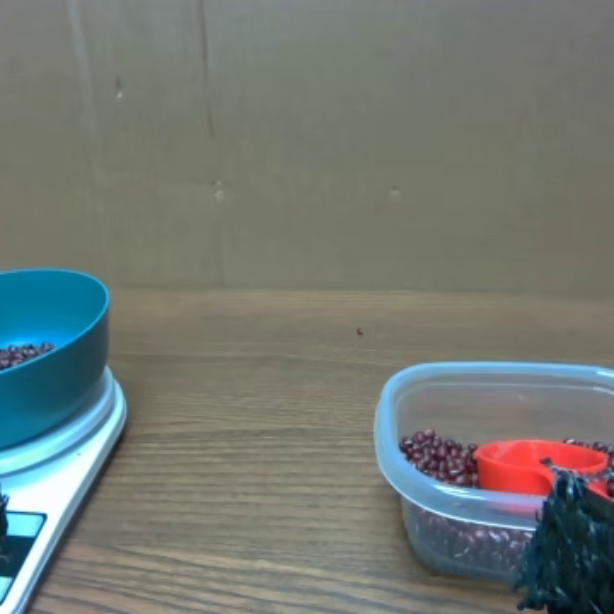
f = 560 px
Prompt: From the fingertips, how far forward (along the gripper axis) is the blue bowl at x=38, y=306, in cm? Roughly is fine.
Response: 32

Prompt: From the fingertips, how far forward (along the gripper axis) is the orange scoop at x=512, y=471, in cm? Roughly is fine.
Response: 14

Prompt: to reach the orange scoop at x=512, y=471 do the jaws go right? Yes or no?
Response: Yes.

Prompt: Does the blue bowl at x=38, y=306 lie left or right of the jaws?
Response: left

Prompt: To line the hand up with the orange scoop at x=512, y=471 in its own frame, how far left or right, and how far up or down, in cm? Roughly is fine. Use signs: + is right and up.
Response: [12, -12]

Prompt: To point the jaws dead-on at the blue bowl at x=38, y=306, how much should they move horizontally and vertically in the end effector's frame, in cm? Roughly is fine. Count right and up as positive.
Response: [-19, -11]

